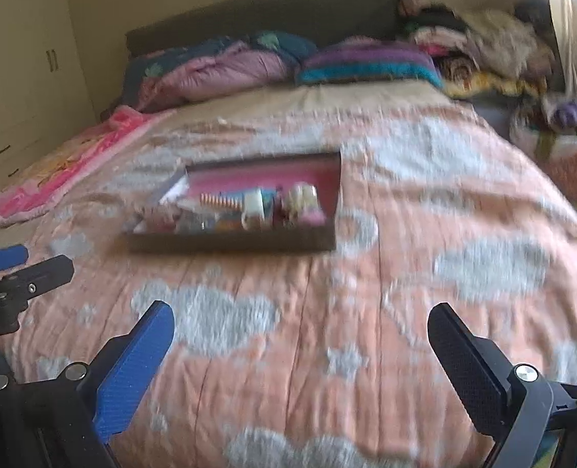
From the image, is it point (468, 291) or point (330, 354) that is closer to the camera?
point (330, 354)

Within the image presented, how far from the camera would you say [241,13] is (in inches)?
71.59

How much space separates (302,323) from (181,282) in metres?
0.160

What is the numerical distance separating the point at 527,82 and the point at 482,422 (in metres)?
1.925

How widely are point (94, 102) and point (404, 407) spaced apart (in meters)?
3.370

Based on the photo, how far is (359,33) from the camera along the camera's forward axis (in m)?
1.750

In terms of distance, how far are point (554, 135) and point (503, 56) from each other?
53.5cm

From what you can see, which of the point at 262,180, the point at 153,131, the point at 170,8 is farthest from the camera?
the point at 170,8

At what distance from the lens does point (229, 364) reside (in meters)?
0.264

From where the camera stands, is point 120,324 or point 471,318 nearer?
point 471,318

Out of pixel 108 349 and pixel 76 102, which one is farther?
pixel 76 102

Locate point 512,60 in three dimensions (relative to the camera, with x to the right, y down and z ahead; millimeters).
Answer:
(1165, -893, 1144)

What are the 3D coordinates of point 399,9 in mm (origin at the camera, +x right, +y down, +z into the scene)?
(725, -1484, 1608)

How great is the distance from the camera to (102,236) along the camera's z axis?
0.478 meters

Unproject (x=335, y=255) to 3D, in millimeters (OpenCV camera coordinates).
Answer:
(53, 24, 352)

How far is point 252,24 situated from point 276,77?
0.873m

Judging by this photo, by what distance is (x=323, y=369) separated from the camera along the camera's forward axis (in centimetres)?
24.5

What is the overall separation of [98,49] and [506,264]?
10.680 feet

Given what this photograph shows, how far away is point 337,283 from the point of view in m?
0.318

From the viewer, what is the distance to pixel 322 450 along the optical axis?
197 millimetres

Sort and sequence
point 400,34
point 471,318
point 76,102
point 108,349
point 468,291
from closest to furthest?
point 108,349 < point 471,318 < point 468,291 < point 400,34 < point 76,102

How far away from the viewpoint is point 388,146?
592 mm

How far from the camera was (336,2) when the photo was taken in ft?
5.518
